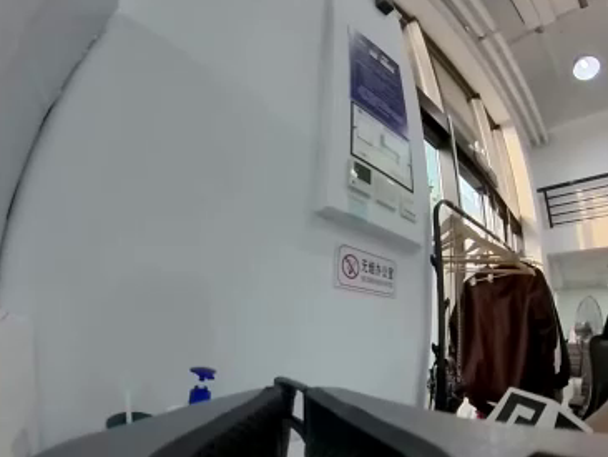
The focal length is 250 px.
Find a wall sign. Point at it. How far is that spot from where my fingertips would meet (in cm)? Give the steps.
Where the fingertips would meet: pixel (307, 378), depth ≈ 11.0 cm
Wall sign: pixel (362, 271), depth ≈ 68.4 cm
Forward = object depth - fingertip depth = 68.4 - 11.0 = 57.4 cm
Right of the fingertips ≈ 19.4 cm
Down from the fingertips ≈ -3.1 cm
Straight-line distance = sqrt(forward^2 + right^2 + down^2) = sqrt(57.4^2 + 19.4^2 + (-3.1)^2) = 60.7 cm
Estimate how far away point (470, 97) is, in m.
3.113
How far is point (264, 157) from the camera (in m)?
0.553
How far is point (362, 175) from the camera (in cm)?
65.0
